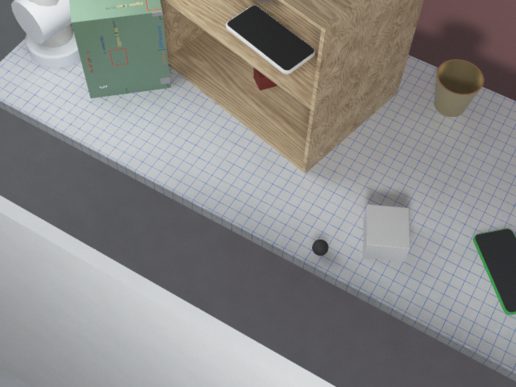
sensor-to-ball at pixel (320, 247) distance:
1.3 m
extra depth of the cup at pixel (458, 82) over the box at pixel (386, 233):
0.2 m
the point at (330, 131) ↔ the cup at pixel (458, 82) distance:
0.3 m
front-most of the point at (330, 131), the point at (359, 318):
the point at (330, 131)
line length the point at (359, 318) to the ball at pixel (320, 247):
1.0 m
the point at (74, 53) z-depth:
1.5 m
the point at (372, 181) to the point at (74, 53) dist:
0.6 m
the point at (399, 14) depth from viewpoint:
1.2 m
